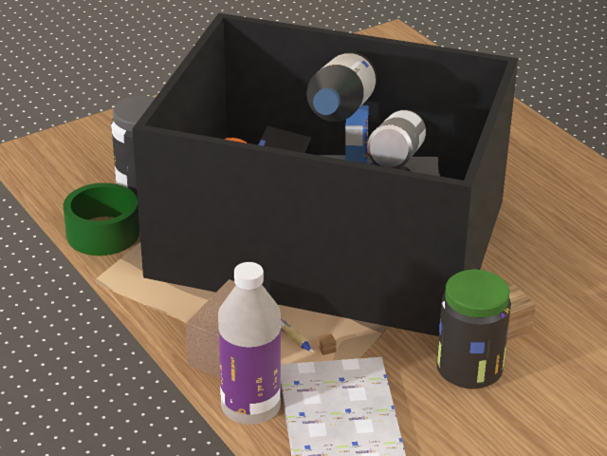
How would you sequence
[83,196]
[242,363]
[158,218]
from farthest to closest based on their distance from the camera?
[83,196] → [158,218] → [242,363]

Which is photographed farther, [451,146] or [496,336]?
[451,146]

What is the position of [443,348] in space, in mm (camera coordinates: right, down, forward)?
(158, 136, 1619)

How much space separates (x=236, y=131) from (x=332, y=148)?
13.8 centimetres

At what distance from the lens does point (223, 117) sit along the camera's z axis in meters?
1.96

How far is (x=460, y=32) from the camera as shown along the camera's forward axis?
3994 millimetres

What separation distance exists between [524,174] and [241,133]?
398 mm

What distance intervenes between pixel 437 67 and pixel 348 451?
548 millimetres

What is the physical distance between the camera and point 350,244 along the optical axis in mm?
1665

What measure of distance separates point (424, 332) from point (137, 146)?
15.94 inches

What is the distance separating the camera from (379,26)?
91.85 inches

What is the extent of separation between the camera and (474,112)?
1.85m

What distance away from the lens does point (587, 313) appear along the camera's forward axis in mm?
1746

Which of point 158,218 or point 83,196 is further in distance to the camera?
point 83,196

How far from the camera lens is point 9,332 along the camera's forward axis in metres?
2.94

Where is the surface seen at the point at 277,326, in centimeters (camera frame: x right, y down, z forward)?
(-2.8, 10.5, 152.6)

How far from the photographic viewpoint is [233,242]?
1715 millimetres

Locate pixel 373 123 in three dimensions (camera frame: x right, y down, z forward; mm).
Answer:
(93, -140, 1909)

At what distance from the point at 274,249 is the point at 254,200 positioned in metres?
0.07

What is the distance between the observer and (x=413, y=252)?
5.396 ft

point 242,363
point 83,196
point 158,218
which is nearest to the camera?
point 242,363

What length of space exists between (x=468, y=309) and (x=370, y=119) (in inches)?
16.70
